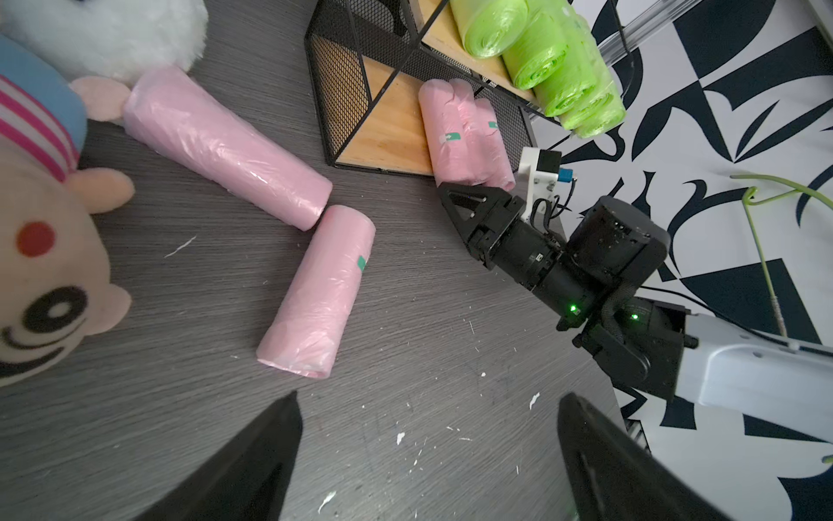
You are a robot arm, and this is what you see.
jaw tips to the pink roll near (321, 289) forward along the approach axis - 0.130 m
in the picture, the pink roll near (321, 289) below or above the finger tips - Above
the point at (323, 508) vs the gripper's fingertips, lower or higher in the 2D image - Lower
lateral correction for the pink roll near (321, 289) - Left
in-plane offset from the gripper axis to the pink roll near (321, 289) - Left by 0.081 m, then down by 0.041 m
